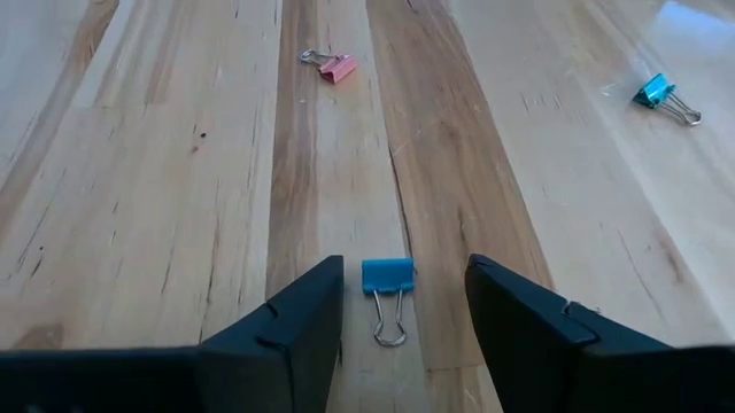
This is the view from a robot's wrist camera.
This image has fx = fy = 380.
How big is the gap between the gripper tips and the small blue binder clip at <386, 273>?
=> 0.9 centimetres
